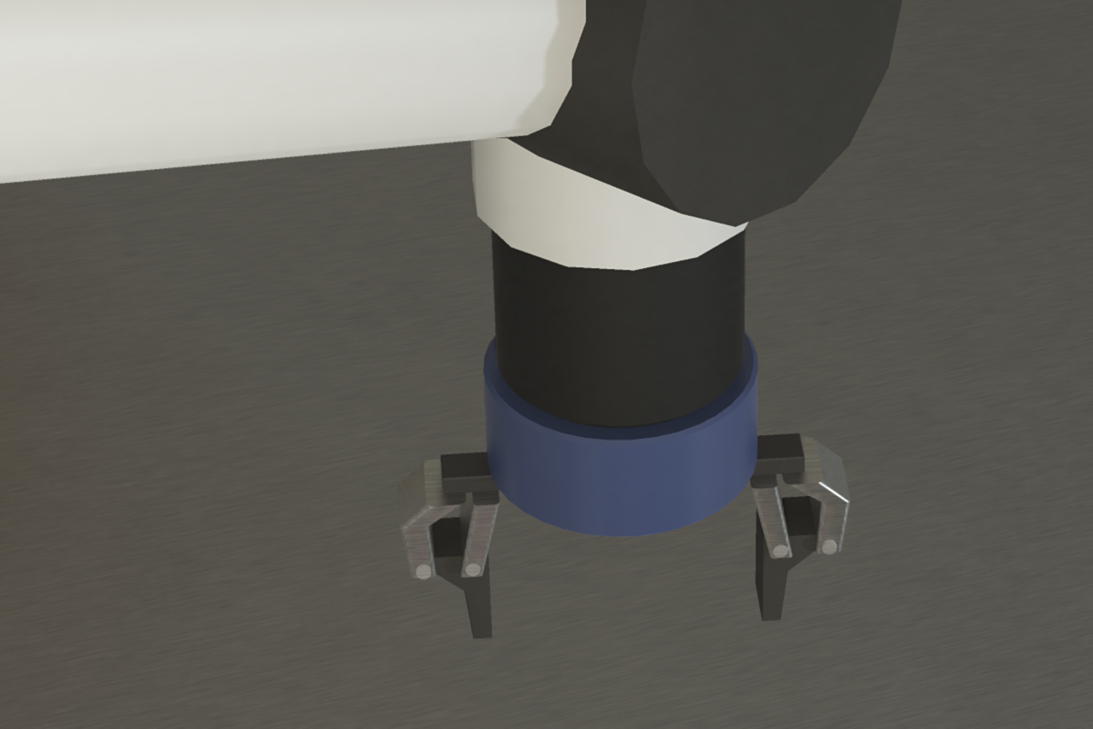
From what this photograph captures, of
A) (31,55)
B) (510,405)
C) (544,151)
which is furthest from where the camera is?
(510,405)

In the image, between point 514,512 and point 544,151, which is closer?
point 544,151

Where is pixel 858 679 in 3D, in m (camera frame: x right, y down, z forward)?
(0.153, 0.155, 1.837)

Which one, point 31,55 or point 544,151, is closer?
point 31,55

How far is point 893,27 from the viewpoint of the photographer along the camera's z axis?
1030 mm

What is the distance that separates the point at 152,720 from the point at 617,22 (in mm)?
894

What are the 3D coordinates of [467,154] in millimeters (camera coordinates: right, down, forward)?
(-51, -136, 2430)

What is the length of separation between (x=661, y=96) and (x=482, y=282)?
1.286 m

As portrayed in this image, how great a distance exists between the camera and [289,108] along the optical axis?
0.910 m

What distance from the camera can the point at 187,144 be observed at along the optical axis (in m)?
0.902

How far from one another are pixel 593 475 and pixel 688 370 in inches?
1.65

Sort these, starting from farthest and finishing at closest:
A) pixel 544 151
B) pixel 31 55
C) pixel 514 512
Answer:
1. pixel 514 512
2. pixel 544 151
3. pixel 31 55

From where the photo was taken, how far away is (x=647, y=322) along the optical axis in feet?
3.458

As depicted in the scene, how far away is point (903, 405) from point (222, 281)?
424 mm

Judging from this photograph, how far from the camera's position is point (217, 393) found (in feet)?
6.914

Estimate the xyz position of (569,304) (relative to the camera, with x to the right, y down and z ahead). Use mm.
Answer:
(7, -17, 1053)

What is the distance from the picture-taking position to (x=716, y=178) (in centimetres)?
99.5

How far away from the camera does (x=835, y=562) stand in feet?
6.378

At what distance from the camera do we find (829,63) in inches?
39.92

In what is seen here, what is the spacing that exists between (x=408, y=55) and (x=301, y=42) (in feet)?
0.121

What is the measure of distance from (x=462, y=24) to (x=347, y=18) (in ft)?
0.125

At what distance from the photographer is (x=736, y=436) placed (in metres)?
1.094
